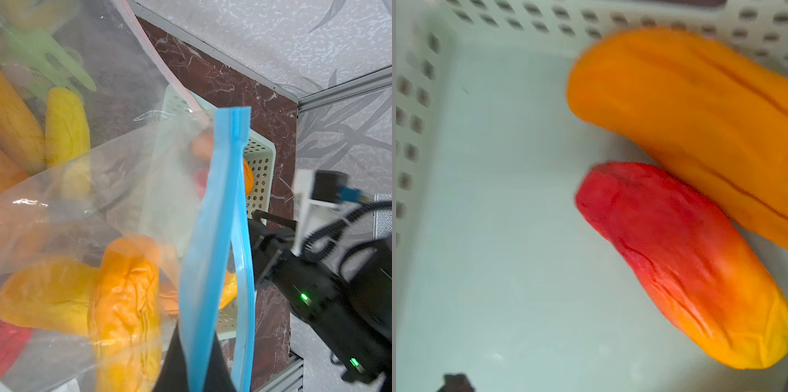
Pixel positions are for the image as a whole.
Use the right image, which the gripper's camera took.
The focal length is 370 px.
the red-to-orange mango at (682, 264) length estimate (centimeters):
11.3
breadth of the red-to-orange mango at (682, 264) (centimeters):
4.9
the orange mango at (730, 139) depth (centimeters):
15.5
